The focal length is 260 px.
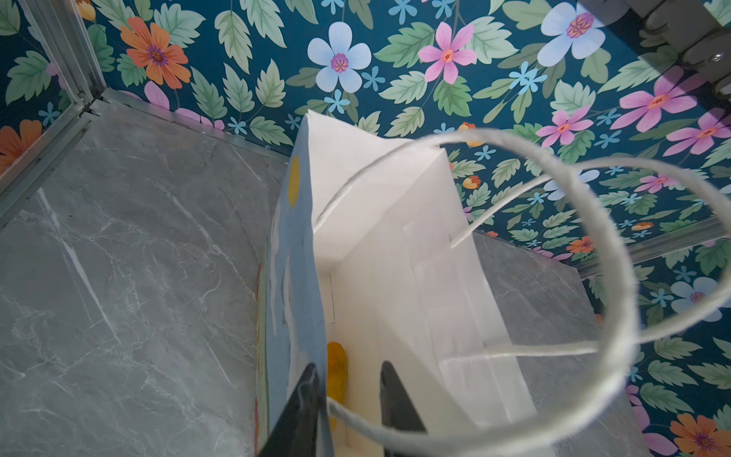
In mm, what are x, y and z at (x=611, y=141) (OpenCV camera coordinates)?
(441, -143, 430)

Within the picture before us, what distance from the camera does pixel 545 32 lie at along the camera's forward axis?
1.042 ft

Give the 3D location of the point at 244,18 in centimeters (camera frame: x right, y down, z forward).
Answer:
(-13.6, -25.6, 32.6)

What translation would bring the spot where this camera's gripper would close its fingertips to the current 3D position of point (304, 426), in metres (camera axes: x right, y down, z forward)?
(-0.011, -0.003, -0.027)

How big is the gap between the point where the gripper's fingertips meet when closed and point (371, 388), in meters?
0.188

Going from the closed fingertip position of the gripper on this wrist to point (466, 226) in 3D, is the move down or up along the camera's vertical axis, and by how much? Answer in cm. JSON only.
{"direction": "up", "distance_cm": 5.4}

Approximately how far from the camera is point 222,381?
296 mm

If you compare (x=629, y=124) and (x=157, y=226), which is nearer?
(x=157, y=226)

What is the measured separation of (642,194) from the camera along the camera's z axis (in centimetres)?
51.7

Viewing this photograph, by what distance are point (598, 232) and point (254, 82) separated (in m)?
0.443

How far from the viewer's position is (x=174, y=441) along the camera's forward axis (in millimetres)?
259

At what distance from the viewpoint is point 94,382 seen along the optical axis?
25.5 cm

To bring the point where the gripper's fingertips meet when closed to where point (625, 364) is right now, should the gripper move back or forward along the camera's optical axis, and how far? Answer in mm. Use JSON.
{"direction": "back", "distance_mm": 43}

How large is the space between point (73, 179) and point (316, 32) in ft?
1.174

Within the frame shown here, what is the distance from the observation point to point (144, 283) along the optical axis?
0.307 m

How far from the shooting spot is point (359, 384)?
10.95 inches

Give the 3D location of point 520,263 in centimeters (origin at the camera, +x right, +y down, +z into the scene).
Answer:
(42.0, 7.4, 62.9)

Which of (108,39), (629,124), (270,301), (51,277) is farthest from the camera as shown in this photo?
(629,124)

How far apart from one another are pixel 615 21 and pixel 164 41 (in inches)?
22.66

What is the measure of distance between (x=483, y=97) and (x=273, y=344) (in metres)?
0.425

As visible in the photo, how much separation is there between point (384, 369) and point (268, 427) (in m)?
0.139

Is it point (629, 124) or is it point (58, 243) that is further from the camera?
point (629, 124)

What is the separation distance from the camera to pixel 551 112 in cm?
39.9

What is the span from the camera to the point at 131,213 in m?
0.334

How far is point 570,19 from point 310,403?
0.457 m

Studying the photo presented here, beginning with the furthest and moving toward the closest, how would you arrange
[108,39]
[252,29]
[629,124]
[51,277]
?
1. [629,124]
2. [108,39]
3. [252,29]
4. [51,277]

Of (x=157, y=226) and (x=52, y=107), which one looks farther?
(x=52, y=107)
